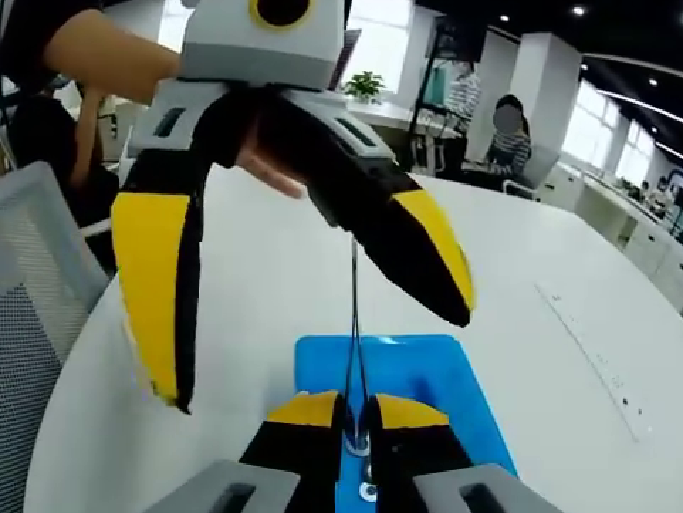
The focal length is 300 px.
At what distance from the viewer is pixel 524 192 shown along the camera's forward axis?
183.2 cm

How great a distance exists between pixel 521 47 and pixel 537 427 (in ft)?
16.416

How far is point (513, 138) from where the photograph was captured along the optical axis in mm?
1739

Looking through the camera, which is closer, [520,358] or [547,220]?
[520,358]

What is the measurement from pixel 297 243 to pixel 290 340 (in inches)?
6.30

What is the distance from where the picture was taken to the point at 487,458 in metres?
0.142

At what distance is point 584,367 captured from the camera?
0.258 meters

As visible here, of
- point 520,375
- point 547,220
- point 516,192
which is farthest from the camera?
point 516,192

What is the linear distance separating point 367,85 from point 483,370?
10.421 feet

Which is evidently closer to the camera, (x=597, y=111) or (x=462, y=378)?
(x=462, y=378)

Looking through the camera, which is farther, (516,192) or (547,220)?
(516,192)

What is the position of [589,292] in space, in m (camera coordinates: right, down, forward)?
(0.452, 0.065, 0.406)

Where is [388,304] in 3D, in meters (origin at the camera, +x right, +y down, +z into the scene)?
(0.050, 0.051, 0.314)

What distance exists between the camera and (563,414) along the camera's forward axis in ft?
0.670

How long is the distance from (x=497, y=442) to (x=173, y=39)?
5137 millimetres

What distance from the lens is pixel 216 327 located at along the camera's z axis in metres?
0.249

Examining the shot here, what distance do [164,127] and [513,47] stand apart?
5.356 meters

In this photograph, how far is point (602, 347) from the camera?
0.288m

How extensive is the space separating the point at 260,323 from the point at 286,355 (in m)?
0.043

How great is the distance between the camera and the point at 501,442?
5.41 inches

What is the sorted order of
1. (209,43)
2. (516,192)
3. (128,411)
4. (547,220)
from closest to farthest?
(209,43) → (128,411) → (547,220) → (516,192)

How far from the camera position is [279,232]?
0.401 m

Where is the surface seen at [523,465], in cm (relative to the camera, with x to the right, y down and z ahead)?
(14.4, 16.9, 16.4)
